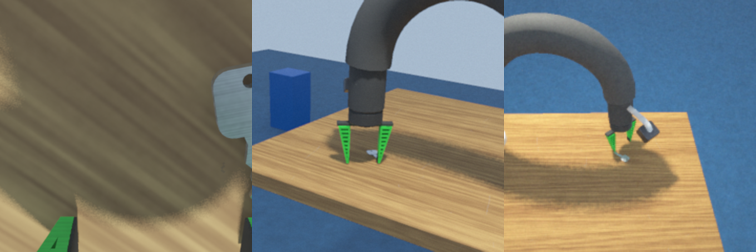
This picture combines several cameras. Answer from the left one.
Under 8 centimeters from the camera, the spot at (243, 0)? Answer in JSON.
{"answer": false}

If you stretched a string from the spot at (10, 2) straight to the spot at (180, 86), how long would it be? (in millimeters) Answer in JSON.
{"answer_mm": 48}

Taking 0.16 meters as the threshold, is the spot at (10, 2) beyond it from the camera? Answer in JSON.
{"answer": false}

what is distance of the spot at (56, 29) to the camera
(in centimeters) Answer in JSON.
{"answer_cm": 10.8}

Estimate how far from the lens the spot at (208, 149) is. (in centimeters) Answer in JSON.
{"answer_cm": 12.1}

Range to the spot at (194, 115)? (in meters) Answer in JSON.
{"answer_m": 0.117}

